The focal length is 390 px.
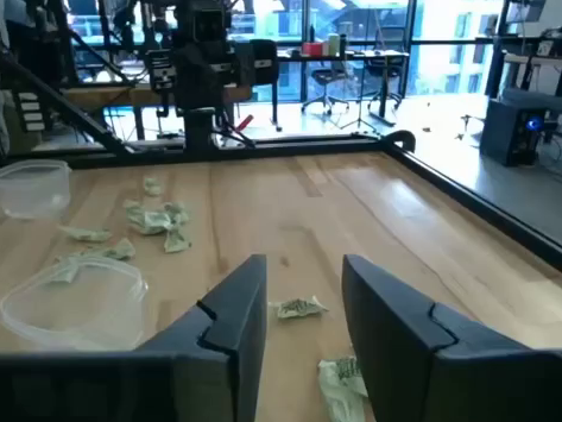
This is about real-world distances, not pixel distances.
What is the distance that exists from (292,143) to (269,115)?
126.66 inches

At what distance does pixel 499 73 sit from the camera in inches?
148.59

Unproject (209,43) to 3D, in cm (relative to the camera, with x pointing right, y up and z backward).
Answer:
(-9.9, 23.2, -53.4)

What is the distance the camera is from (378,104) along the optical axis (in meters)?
4.25

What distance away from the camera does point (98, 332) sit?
1.003ft

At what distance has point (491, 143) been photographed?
3253 mm

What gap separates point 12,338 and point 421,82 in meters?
4.69

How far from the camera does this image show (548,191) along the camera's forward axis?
261.8cm

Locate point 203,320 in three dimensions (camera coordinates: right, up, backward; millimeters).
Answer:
(-14, -19, -69)

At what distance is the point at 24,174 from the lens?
52.4 centimetres

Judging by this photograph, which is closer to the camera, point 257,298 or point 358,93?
point 257,298

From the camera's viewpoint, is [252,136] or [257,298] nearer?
[257,298]

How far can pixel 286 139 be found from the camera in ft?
2.58

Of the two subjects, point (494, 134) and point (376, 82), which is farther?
point (376, 82)

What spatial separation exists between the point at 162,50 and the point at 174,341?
53.1 cm

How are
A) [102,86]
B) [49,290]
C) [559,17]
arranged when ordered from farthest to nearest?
1. [559,17]
2. [102,86]
3. [49,290]

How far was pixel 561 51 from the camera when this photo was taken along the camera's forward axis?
3.19 meters

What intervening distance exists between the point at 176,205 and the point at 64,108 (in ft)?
1.02

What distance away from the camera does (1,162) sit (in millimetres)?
648

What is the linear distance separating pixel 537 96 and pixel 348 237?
3416mm

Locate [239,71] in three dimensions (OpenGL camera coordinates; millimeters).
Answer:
(-58, 193, -536)

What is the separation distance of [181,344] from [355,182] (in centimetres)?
58.8

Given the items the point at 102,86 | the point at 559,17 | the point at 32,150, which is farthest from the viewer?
the point at 559,17
